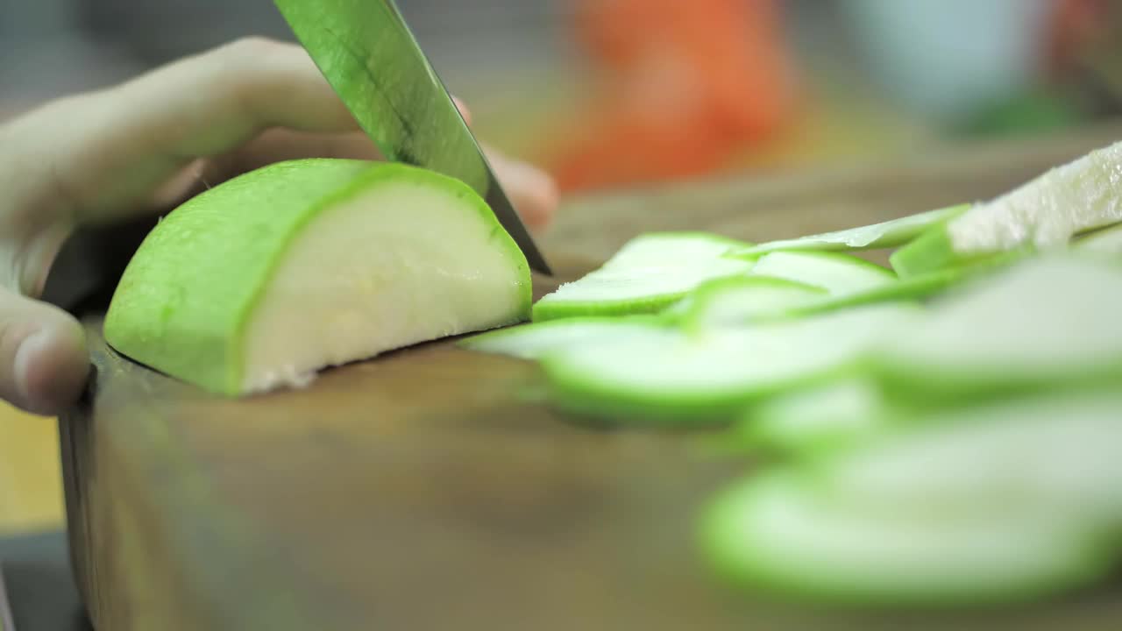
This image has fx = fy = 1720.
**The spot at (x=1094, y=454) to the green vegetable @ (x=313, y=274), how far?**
16.9 centimeters

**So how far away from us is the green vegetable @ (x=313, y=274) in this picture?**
36.6 centimeters

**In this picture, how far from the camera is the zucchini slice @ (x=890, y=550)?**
26.6 centimeters

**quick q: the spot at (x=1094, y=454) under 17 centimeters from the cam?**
No

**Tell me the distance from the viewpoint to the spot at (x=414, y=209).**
38.6 centimeters

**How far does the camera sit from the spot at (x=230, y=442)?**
32.7 centimeters

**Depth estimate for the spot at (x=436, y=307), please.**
39.6 centimeters

